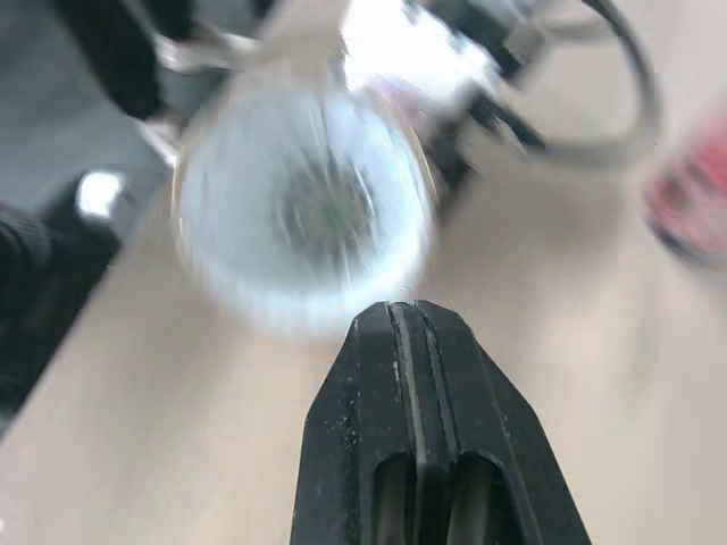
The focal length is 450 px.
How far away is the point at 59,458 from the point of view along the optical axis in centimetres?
20.5

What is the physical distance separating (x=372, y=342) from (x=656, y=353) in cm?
21.7

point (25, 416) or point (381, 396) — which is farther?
point (25, 416)

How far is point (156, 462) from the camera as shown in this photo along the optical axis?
0.205m

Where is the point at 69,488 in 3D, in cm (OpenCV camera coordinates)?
(-13.3, 9.7, 20.0)

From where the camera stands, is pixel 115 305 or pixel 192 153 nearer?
pixel 192 153

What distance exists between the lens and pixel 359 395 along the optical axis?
0.204 ft

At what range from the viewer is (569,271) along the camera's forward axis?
243 mm

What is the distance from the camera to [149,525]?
195 mm

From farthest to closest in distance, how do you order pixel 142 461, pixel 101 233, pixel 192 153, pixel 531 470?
pixel 101 233 > pixel 142 461 > pixel 192 153 > pixel 531 470

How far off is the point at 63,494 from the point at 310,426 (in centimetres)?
20.4

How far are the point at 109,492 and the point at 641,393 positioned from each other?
0.844 feet

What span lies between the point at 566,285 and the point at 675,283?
0.060m

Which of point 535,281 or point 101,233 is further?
point 101,233

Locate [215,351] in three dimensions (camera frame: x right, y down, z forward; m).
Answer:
(-0.074, 0.038, 0.223)

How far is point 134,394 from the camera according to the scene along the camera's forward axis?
0.216 m

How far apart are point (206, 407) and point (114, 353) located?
5.6cm

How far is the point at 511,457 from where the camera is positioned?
0.057m

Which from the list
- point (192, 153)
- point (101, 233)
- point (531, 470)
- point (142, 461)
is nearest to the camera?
point (531, 470)

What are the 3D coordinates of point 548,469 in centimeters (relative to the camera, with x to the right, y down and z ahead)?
(2.4, 2.5, 5.7)

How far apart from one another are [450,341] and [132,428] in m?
0.195

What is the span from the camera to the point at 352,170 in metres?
0.168

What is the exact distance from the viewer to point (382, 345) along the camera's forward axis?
0.232ft
